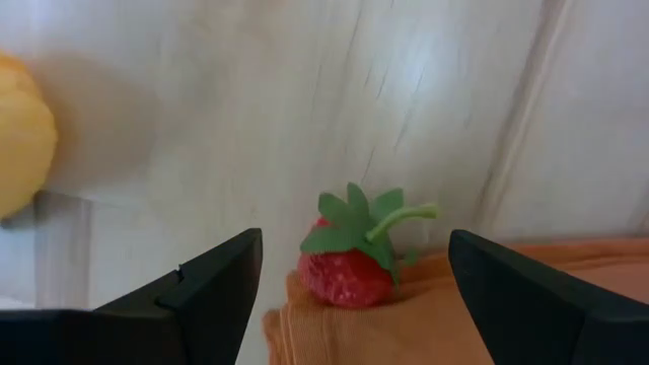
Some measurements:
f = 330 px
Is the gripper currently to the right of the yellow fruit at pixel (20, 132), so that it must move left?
Yes.
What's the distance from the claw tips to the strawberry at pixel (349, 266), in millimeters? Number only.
14
